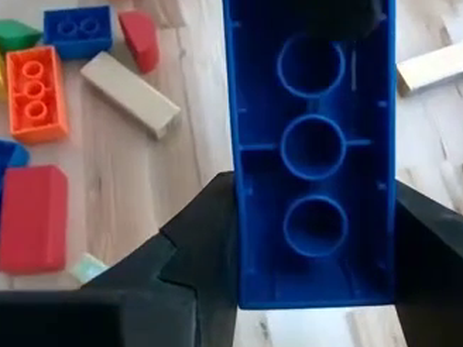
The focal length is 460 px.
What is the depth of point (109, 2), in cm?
37.4
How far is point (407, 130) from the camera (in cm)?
35.2
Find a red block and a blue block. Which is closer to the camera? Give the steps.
Red block: at (33, 203), depth ≈ 27.0 cm
Blue block: at (312, 86), depth ≈ 8.9 cm
Comparison: 8.9 < 27.0
Closer to the camera: blue block
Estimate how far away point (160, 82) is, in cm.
34.7
